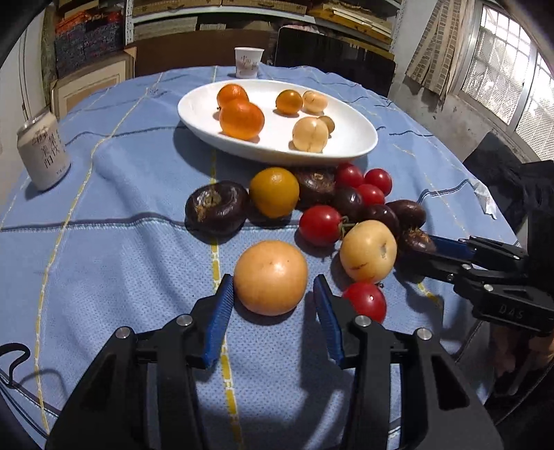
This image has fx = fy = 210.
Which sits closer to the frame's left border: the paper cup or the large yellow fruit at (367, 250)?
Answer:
The paper cup
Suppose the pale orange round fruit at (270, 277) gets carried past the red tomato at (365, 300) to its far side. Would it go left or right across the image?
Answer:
Right
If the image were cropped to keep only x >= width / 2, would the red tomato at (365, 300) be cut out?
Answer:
No
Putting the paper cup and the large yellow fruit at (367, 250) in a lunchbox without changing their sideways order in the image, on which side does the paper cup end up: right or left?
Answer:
Left
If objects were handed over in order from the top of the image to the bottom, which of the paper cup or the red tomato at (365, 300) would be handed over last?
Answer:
The red tomato
